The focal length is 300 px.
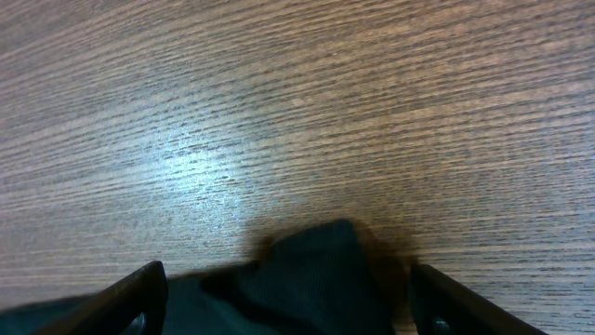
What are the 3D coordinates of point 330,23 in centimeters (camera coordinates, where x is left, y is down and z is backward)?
(-1.2, -4.7, -10.0)

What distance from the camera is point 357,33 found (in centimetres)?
9.7

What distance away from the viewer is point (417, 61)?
0.093 m

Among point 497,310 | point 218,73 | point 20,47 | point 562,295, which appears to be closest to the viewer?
point 497,310

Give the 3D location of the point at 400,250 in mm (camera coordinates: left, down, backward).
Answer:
(-35, 28, -100)

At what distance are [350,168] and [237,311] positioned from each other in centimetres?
7.0

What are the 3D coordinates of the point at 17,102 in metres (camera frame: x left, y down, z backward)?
(0.139, -0.032, -0.150)

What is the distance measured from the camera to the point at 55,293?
0.155 m

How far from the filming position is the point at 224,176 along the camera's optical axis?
118 millimetres

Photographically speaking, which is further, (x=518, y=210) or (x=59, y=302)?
(x=59, y=302)

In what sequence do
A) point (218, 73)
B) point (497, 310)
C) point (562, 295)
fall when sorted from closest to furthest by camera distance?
point (497, 310) → point (562, 295) → point (218, 73)

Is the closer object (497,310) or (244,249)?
(497,310)

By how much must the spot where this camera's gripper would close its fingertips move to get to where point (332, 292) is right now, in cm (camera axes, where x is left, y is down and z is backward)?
(-1.3, 0.8, -0.7)

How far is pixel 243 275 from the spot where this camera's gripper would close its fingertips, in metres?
0.031

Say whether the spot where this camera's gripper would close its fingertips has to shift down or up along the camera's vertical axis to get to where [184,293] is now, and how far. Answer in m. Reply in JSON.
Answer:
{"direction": "down", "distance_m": 0.019}

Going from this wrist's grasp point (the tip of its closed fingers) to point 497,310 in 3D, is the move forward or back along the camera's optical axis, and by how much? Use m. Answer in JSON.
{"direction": "back", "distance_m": 0.031}

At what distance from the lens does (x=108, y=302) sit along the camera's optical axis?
0.065 m

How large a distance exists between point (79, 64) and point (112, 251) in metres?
0.087

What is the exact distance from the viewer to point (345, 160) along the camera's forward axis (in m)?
0.103

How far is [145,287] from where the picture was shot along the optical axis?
0.262 feet

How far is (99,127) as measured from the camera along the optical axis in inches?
5.30

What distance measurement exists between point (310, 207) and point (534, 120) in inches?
2.84

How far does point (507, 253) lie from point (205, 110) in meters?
0.113

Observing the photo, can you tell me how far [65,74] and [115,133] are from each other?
1.54 inches

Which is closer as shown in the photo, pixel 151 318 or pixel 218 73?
pixel 151 318

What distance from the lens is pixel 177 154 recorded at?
12.4 centimetres

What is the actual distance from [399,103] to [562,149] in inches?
1.82
